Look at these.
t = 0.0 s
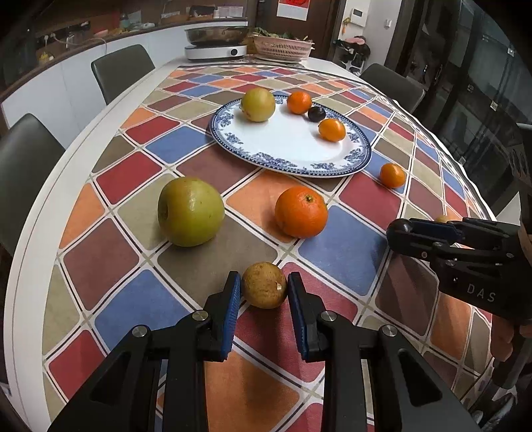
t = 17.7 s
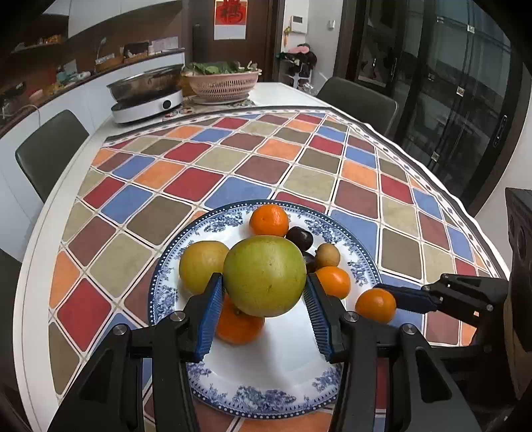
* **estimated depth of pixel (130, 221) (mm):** 221
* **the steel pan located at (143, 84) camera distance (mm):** 402
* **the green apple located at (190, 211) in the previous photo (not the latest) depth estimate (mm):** 117
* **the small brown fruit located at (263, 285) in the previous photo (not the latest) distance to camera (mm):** 106
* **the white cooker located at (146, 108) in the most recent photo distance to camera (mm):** 443
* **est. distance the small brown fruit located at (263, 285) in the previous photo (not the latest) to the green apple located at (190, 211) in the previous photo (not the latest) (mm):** 60
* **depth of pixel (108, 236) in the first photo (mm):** 140
